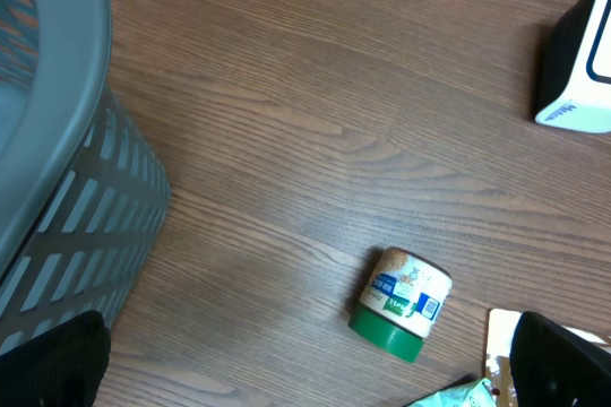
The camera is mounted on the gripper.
Assuming camera axes x right, y down, z forward, what's the position vector of the jar with respect to the gripper fingertips, in inches? -> (3.8, 1.6, 8.4)
